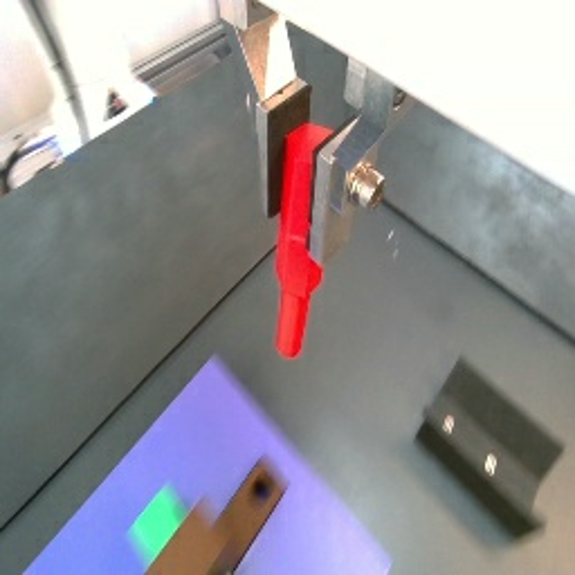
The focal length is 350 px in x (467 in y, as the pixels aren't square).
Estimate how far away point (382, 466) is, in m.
0.390
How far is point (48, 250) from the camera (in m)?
0.373
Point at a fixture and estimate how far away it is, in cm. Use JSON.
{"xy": [488, 441], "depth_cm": 39.7}
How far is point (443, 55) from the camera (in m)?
0.064
